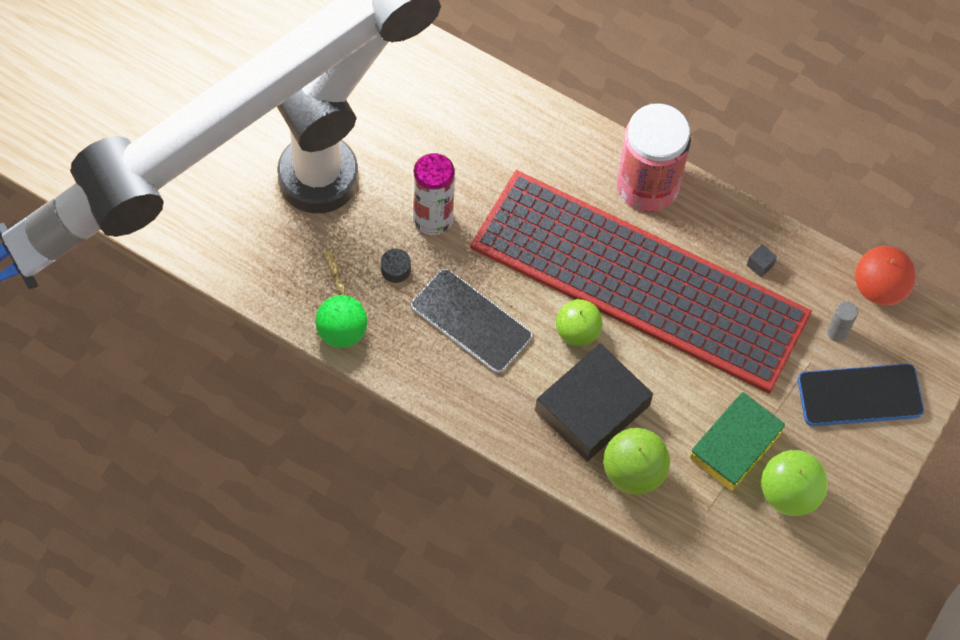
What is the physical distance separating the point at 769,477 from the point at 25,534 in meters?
1.497

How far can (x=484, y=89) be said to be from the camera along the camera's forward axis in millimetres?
2763

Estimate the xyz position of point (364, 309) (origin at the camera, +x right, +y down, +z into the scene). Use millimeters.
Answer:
(-147, -13, 2568)

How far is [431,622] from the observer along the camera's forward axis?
339.3 centimetres

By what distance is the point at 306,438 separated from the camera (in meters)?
3.529

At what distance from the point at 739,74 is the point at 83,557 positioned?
5.009 feet

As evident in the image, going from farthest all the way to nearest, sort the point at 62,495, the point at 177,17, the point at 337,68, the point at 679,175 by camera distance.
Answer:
the point at 62,495 > the point at 177,17 > the point at 679,175 > the point at 337,68

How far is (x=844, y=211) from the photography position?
3.752 m

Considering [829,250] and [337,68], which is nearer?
[337,68]

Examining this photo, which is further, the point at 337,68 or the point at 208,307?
the point at 208,307

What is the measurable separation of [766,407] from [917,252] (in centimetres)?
125.2

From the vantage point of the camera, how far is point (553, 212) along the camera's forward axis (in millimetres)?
2664

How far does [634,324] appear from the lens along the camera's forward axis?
8.538 ft

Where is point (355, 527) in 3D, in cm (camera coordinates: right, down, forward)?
(-21.3, 35.5, 346.1)

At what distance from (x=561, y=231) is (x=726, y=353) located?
0.271 m

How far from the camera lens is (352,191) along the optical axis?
2.670 metres

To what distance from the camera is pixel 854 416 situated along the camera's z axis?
2.560m
